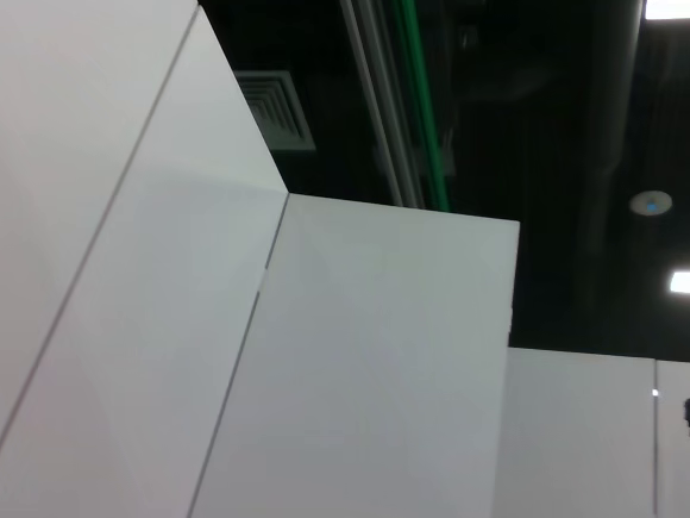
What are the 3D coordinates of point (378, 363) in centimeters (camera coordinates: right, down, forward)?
(5.1, 15.8, 109.2)

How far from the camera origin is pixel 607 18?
2627mm

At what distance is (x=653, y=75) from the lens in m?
2.96

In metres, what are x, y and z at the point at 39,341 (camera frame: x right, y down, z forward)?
(-0.292, 0.079, 0.695)

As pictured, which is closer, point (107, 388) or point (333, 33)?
point (107, 388)

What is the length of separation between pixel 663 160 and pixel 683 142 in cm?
15.4

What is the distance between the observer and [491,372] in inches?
42.32

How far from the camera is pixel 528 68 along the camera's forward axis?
3.02m

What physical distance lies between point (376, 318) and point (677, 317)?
4.51 meters

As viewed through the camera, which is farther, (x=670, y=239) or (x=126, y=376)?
(x=670, y=239)

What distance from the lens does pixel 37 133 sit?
667mm

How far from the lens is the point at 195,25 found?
0.92m

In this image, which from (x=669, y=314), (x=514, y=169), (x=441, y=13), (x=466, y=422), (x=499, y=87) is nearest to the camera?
(x=466, y=422)

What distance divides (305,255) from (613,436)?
845mm

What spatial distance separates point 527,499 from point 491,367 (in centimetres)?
61.5

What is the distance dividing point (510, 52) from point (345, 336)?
7.403 ft

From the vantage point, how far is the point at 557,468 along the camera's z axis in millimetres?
1573

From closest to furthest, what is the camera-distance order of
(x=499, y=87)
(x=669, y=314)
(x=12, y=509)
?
(x=12, y=509) → (x=499, y=87) → (x=669, y=314)

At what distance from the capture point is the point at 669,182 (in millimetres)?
3882

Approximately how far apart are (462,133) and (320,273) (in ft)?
8.13

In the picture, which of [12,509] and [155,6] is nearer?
[12,509]

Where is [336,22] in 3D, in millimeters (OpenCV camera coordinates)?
(-33, -883, 2707)

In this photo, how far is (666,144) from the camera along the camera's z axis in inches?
142.79
